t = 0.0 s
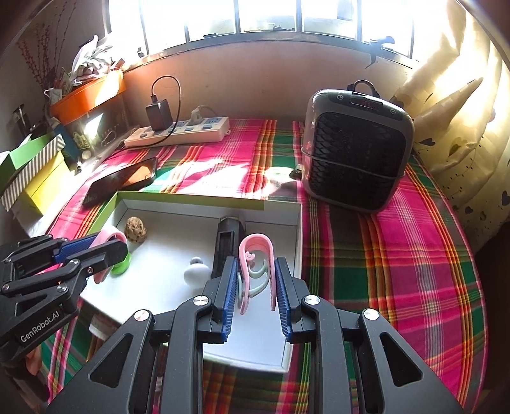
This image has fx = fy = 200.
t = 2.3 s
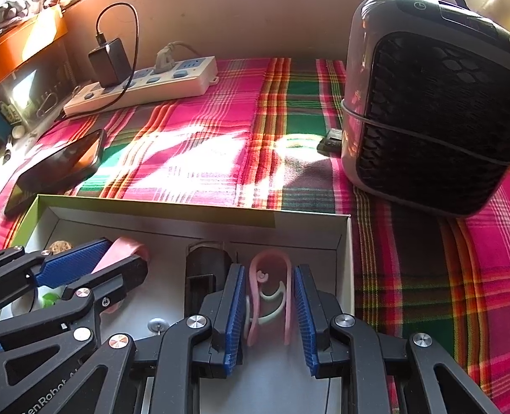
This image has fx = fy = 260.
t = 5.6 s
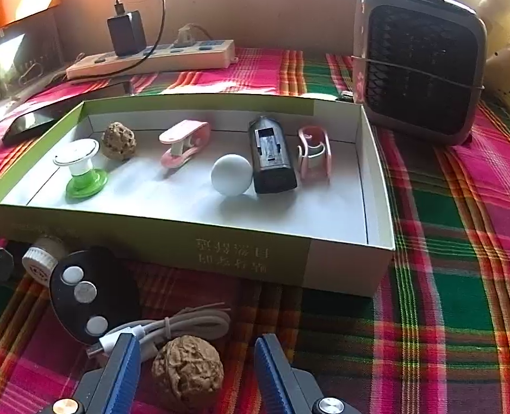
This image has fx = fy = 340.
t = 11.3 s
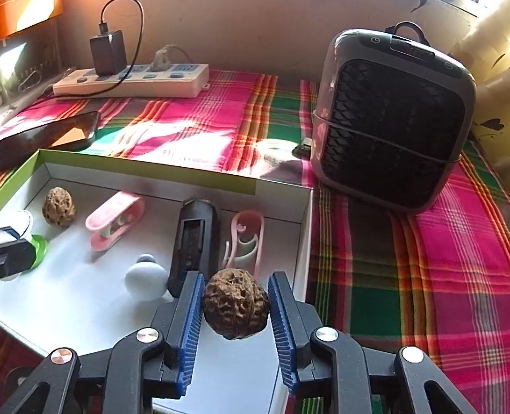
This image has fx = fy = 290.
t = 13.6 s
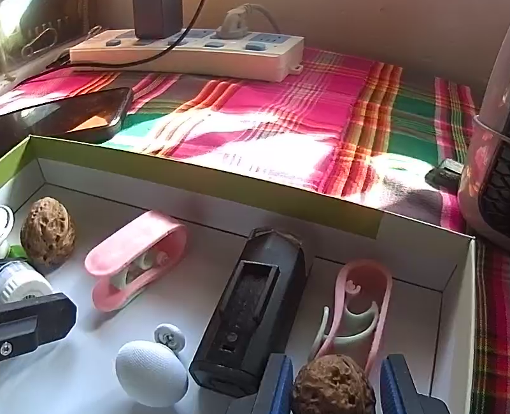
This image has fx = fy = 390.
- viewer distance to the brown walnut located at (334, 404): 9.5 cm
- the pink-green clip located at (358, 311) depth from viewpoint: 13.2 cm
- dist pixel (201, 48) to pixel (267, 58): 6.6 cm
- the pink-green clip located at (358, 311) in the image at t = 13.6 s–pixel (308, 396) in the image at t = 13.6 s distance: 4.3 cm
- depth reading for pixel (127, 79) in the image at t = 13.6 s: 35.8 cm
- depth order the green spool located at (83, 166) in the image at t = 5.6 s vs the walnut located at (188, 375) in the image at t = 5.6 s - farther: the green spool
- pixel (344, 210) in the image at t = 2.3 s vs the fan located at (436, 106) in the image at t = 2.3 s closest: the fan located at (436, 106) in the image at t = 2.3 s
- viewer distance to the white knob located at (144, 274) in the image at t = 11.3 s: 14.6 cm
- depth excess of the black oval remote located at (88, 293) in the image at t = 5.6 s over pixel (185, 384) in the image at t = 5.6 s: 2.5 cm
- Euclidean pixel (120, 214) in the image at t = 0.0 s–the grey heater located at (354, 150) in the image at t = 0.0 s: 29.6 cm
